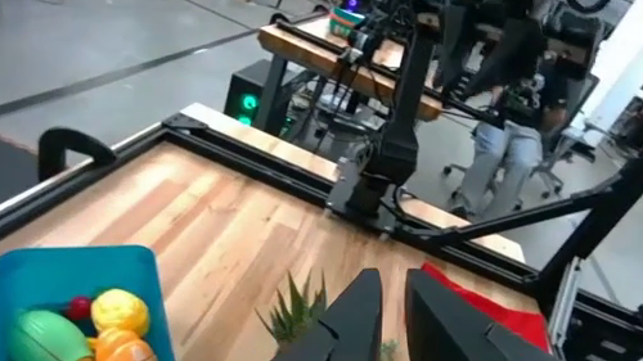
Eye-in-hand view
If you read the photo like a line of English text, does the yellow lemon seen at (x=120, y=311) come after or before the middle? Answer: Before
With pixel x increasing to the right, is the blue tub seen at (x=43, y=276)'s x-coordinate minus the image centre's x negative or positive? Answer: Negative
